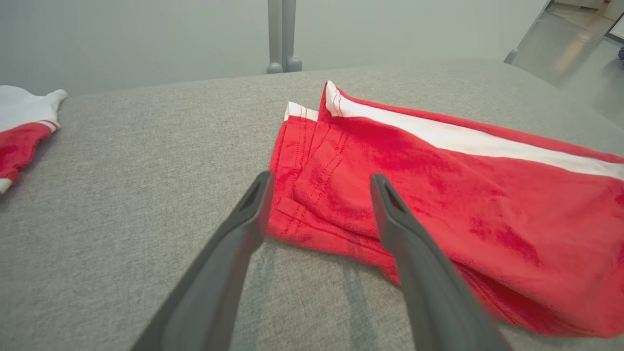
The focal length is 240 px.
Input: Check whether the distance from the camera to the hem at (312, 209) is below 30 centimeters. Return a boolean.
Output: true
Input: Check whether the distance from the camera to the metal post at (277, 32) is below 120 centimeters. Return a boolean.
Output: true
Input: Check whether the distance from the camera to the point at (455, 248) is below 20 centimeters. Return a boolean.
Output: true
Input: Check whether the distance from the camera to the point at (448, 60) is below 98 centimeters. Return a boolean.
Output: true
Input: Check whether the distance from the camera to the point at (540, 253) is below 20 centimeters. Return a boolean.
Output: true
